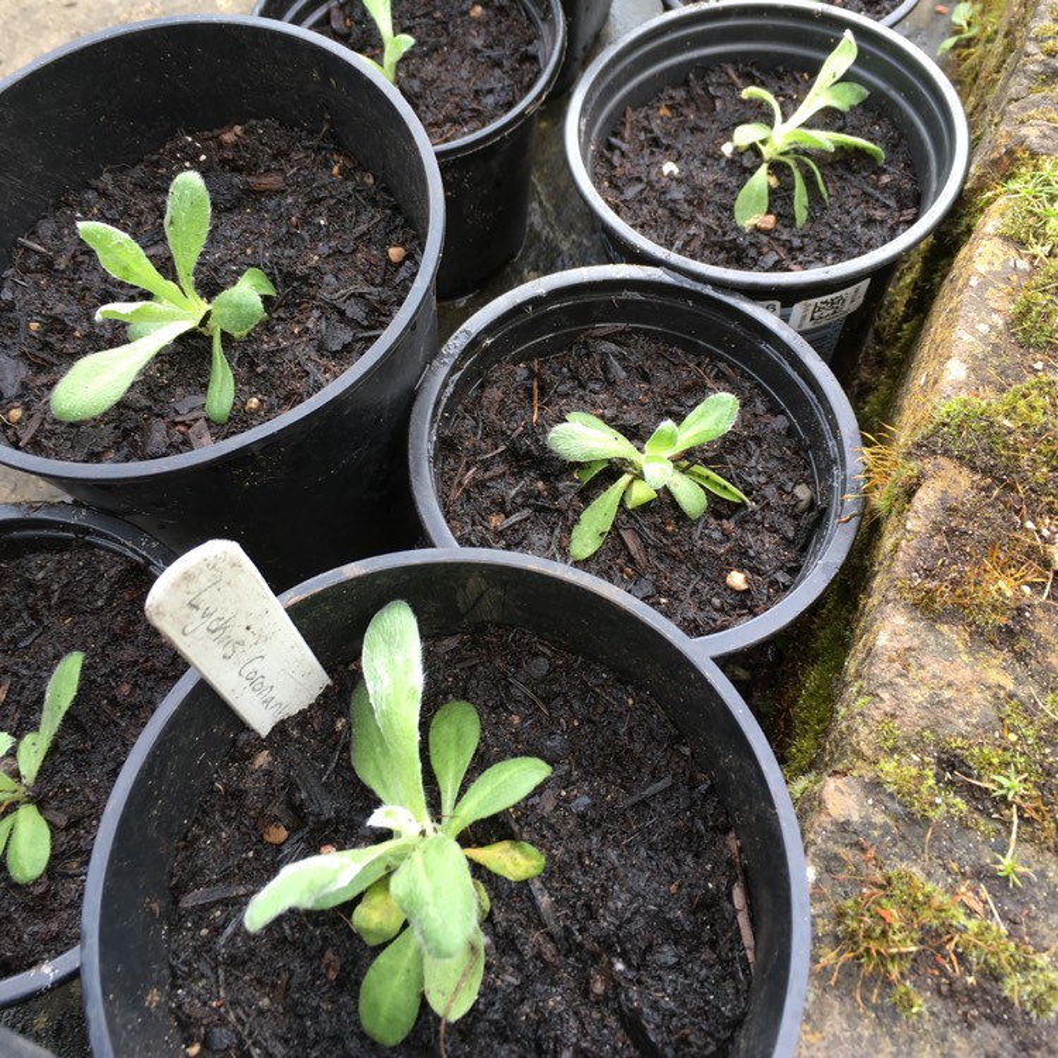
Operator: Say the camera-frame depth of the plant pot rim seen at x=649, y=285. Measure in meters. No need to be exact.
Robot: 0.41 m
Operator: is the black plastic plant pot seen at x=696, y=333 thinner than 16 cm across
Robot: yes
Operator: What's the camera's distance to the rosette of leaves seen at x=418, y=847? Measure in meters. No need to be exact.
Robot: 0.30 m
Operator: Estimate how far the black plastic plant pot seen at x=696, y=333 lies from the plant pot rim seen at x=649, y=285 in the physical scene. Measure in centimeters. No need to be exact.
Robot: 2 cm
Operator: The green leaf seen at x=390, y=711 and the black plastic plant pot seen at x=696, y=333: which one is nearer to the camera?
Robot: the green leaf
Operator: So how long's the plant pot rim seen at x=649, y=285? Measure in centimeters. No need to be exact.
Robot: 13 cm
